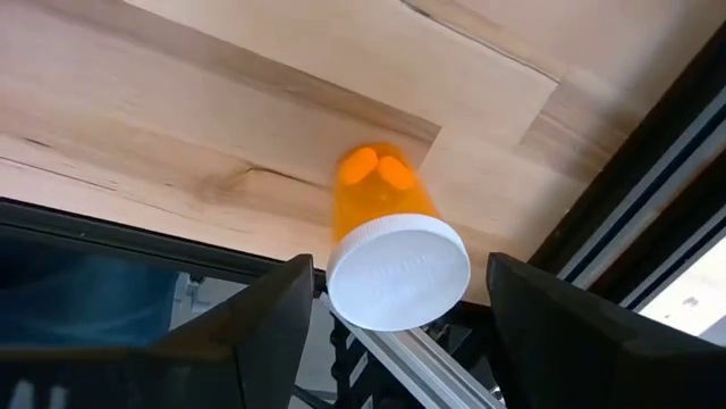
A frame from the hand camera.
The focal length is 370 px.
> Tell me how wide the white cap is. (Unit: inches)
1.8
> What's the distance to the black frame rail from the camera position? (Unit: inches)
7.0
> From where this photo was taken, how far away is the white cap? (Unit: inches)
4.5
